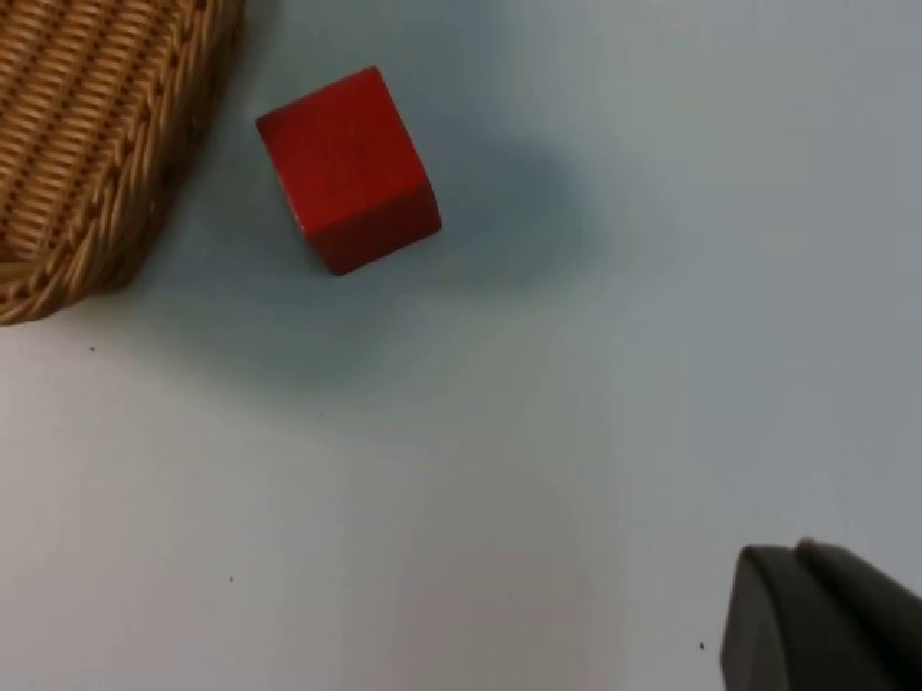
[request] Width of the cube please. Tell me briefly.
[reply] Best guess: 4.8 cm.
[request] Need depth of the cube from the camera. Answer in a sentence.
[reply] It's about 30.7 cm away.
